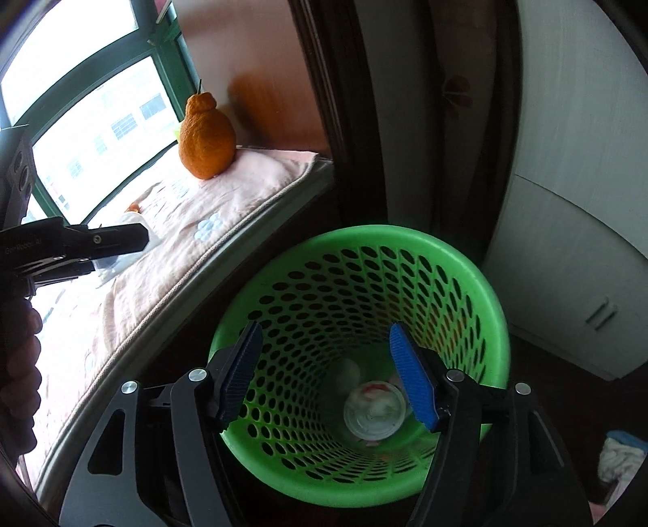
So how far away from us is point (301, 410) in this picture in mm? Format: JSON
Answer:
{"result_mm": 305}
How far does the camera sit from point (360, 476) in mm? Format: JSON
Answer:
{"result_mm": 148}
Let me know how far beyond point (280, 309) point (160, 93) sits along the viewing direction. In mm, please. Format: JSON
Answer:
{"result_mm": 292}
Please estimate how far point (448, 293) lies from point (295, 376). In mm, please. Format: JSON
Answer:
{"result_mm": 234}
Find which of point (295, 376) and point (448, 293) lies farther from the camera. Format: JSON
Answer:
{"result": "point (295, 376)"}
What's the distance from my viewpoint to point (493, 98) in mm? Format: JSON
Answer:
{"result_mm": 335}
